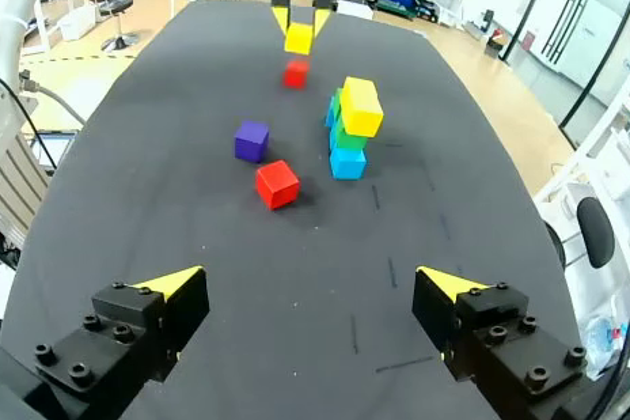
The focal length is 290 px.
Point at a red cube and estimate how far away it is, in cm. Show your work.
Position in the image: (277, 184)
Opposite edges: (267, 164), (287, 203)
Apparent size = √((287 − 267)² + (203 − 164)²) = 44 px
Real size ≈ 4.1 cm
Distance from the camera = focal length × real size / apparent size = 290 × 4.1 / 44 = 27.0 cm
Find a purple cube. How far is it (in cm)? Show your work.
Position in the image: (250, 140)
Opposite edges: (248, 160), (253, 122)
Apparent size = √((253 − 248)² + (160 − 122)²) = 38 px
Real size ≈ 4.1 cm
Distance from the camera = focal length × real size / apparent size = 290 × 4.1 / 38 = 31.3 cm
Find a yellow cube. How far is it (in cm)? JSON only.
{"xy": [359, 99], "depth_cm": 27.2}
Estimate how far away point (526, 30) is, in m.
3.305
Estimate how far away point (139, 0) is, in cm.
268.3
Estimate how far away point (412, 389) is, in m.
0.182
